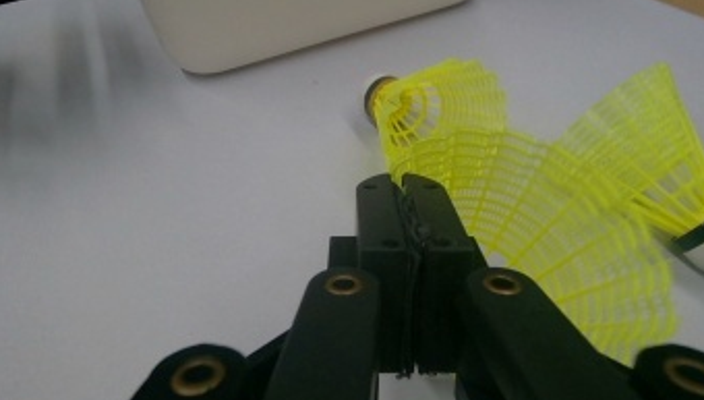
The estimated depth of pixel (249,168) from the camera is 24.0 cm.
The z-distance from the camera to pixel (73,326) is 18.7 cm.
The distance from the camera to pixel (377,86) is 24.0 cm.
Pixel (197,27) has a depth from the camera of 27.1 cm.
